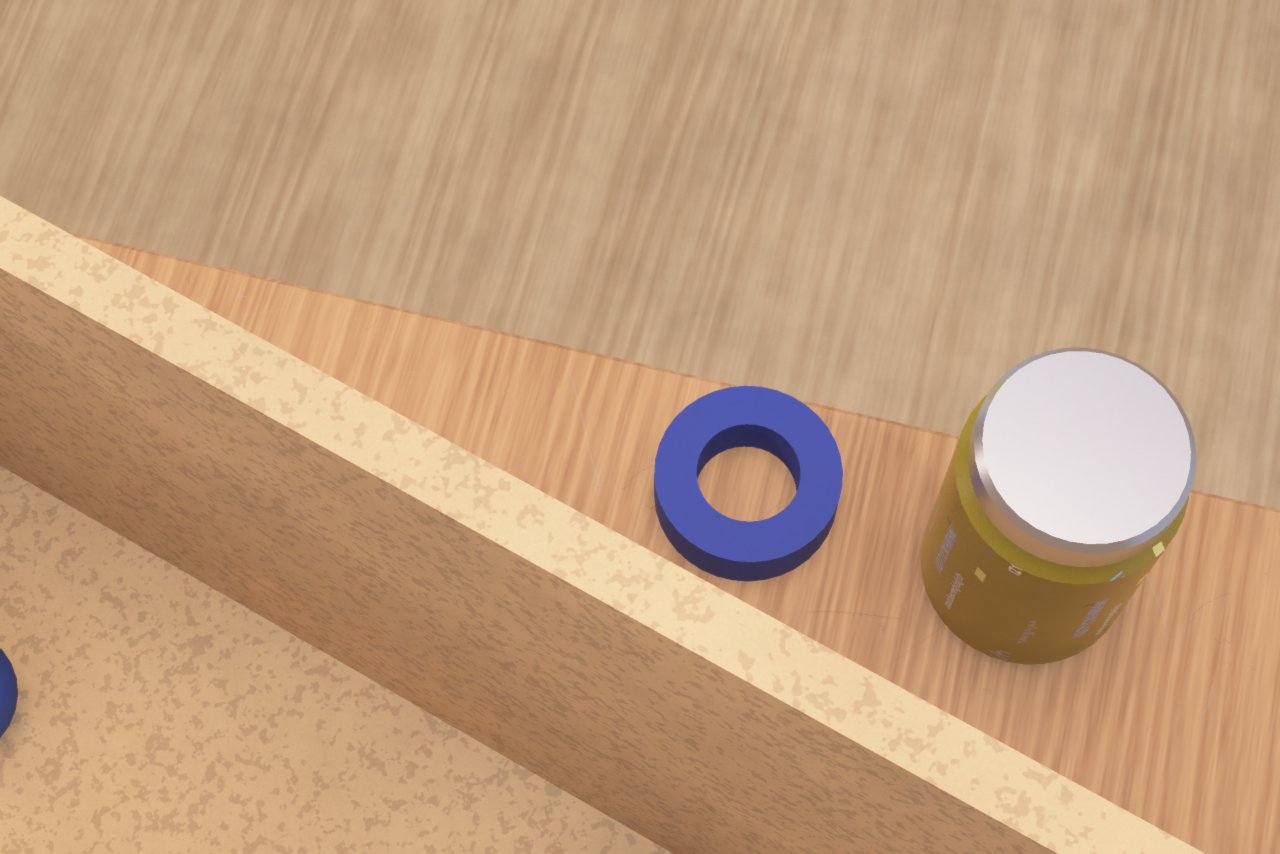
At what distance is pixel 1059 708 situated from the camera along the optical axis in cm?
63.4

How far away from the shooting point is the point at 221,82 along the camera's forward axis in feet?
5.059

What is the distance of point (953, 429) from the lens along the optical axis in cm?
143.6

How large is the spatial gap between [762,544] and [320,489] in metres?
0.203

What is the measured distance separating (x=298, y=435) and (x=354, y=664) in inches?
8.17

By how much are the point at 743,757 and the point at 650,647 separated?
52mm

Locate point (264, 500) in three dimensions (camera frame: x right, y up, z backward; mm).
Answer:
(-90, -18, -502)

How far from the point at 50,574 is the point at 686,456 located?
200 mm

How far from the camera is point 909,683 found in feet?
2.090

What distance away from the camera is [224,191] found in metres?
1.508

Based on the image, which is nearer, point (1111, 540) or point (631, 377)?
point (1111, 540)

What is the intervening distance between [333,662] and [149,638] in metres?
0.057

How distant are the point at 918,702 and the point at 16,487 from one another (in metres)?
0.355

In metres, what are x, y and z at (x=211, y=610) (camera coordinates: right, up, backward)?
(-0.132, -0.056, -0.643)

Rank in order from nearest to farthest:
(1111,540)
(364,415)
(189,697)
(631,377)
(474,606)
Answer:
1. (364,415)
2. (474,606)
3. (1111,540)
4. (189,697)
5. (631,377)

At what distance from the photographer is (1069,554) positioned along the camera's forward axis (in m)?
0.546

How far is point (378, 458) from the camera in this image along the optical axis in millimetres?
429

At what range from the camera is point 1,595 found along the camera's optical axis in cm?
64.5

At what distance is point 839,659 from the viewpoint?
0.413 m

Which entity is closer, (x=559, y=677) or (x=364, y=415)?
(x=364, y=415)

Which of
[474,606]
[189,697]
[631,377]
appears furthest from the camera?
[631,377]

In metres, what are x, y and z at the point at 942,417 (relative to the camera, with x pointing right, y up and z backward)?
(0.208, 0.007, -1.439)

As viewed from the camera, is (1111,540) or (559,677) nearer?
(559,677)
